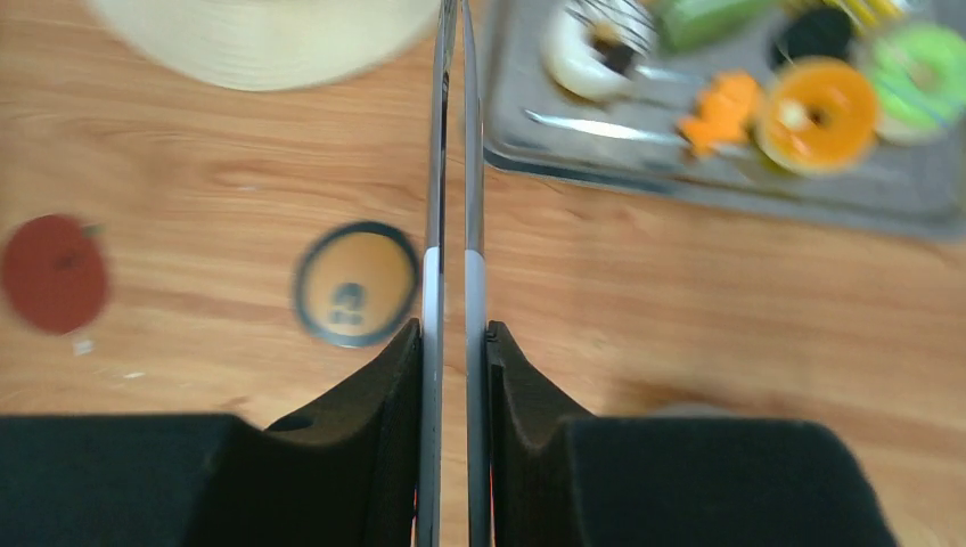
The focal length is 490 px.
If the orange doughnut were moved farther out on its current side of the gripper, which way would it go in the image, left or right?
right

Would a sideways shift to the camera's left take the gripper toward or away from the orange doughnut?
away from

